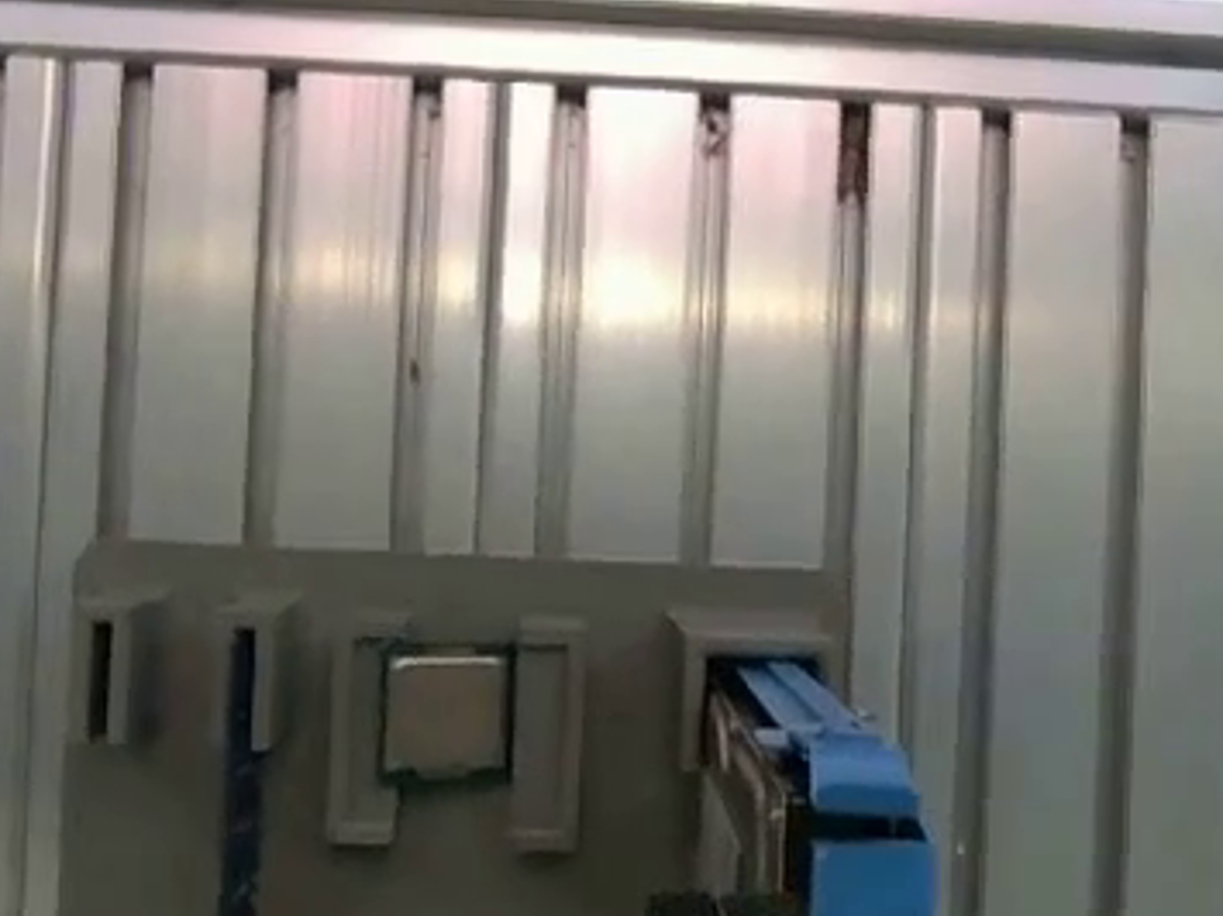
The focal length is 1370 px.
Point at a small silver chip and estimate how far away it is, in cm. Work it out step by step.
Location: (449, 690)
Endpoints: (444, 652), (444, 779)
Size in the image = 779 - 652 = 127 px
Actual size: about 3.3 cm
Depth = focal length * actual size / size in the image = 1370 * 3.3 / 127 = 35.6 cm
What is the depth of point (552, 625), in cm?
36.2
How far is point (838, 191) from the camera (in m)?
0.39
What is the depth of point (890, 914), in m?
0.22
